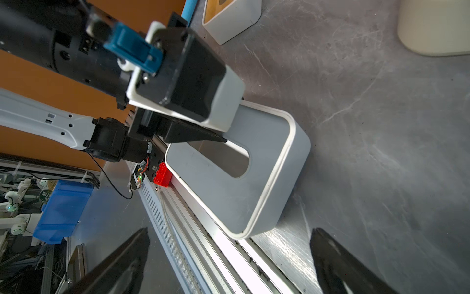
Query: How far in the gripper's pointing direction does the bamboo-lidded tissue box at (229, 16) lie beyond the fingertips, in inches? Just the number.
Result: 14.4
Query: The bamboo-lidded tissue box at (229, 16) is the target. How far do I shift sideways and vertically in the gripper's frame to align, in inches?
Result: 0.2 left, 6.2 up
